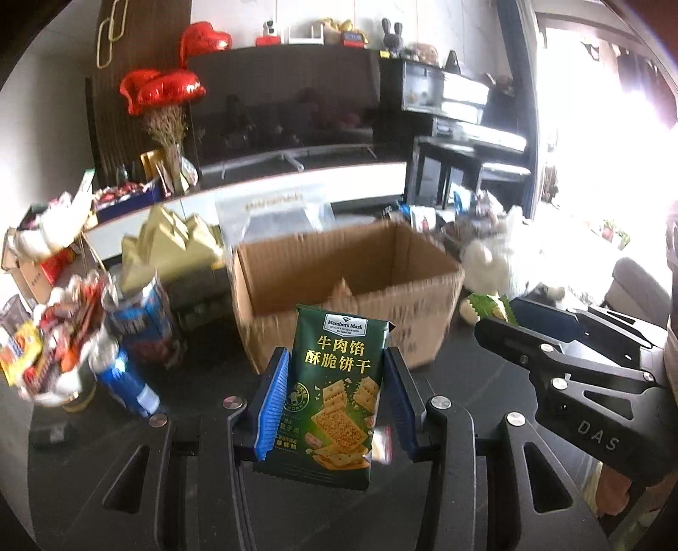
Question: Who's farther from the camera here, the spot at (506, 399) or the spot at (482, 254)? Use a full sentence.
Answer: Of the spot at (506, 399) and the spot at (482, 254), the more distant from the viewpoint is the spot at (482, 254).

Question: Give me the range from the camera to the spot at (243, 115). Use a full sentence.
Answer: The range from the camera to the spot at (243, 115) is 1.175 m.

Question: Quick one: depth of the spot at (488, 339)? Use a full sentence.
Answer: Seen from the camera, the spot at (488, 339) lies at a depth of 0.125 m.

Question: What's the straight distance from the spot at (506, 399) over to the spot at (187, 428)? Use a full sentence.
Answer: The distance separating the spot at (506, 399) and the spot at (187, 428) is roughly 0.379 m.

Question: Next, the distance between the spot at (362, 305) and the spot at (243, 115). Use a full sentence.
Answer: The distance from the spot at (362, 305) to the spot at (243, 115) is 1.477 m.

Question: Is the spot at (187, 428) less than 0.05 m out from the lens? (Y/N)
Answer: N

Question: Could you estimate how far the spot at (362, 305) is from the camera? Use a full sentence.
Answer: In camera coordinates, the spot at (362, 305) has a depth of 0.225 m.

